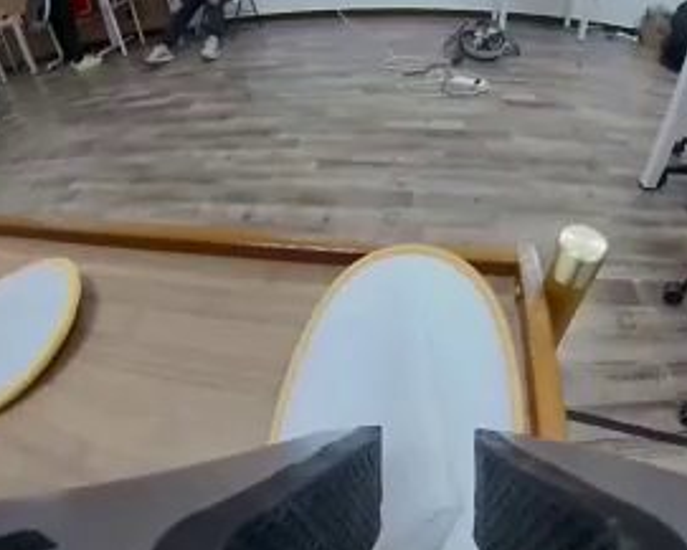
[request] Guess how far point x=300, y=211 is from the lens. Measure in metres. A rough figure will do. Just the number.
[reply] 1.37
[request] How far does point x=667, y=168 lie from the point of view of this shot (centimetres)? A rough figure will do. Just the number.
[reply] 114
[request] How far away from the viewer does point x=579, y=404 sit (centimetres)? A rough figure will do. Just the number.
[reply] 76
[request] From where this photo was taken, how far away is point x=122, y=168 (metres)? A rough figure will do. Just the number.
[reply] 1.78
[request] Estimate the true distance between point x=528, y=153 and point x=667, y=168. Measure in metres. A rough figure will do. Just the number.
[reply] 0.59
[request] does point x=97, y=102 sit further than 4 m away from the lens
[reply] No.
